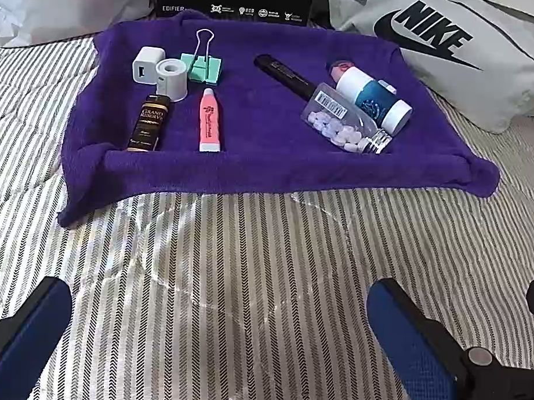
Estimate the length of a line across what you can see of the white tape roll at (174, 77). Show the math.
Real span ≈ 4.1 cm
Edges: (171, 58), (171, 101)
Span in pixels = 101 - 58 = 43 px
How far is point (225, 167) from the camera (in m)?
0.25
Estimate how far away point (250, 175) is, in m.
0.26
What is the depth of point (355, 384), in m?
0.18
